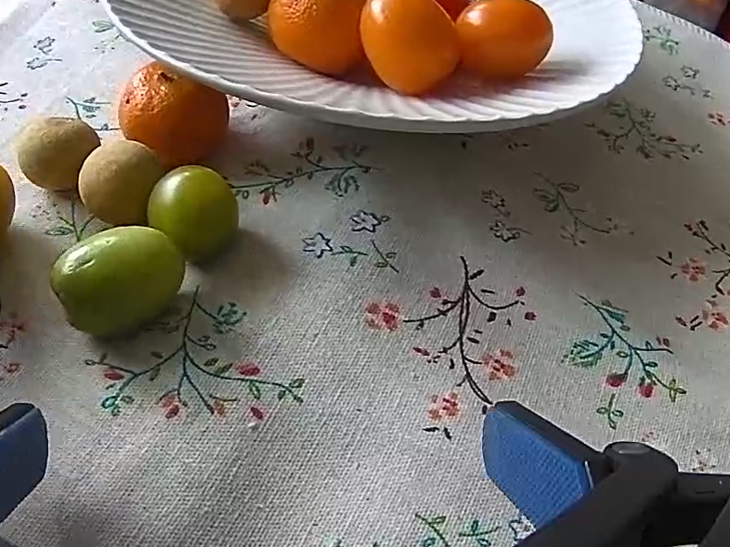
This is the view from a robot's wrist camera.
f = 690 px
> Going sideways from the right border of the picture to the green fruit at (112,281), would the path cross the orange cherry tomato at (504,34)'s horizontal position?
yes
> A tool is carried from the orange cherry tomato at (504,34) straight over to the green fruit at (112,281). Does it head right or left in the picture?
left
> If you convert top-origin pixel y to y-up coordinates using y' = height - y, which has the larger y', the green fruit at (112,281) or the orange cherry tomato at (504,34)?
the orange cherry tomato
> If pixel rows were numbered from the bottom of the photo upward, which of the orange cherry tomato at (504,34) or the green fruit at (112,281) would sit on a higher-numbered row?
the orange cherry tomato
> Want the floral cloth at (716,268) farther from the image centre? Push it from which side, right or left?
left
